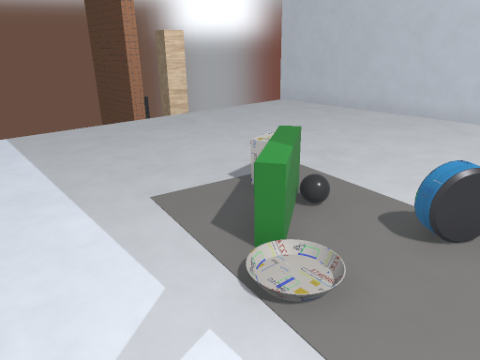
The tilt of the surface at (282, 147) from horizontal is 0 degrees.
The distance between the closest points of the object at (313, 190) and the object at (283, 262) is 0.11 m.
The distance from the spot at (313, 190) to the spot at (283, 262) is 0.14 m.
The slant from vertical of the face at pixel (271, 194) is 0 degrees.
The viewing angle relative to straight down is 70 degrees.
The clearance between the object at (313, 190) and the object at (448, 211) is 0.11 m.
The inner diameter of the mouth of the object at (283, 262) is 0.09 m.
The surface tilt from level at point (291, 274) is 0 degrees.
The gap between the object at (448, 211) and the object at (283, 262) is 0.11 m.
